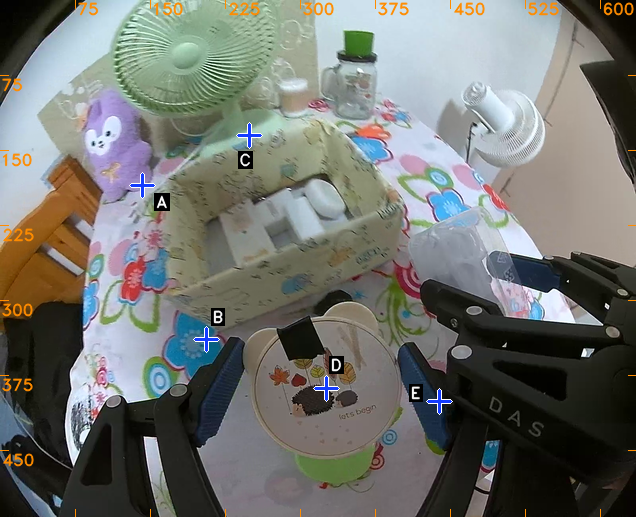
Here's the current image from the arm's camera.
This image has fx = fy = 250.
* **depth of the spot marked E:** 7 cm.
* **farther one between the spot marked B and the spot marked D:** The spot marked B.
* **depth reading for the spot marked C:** 36 cm.
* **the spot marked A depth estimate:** 35 cm.
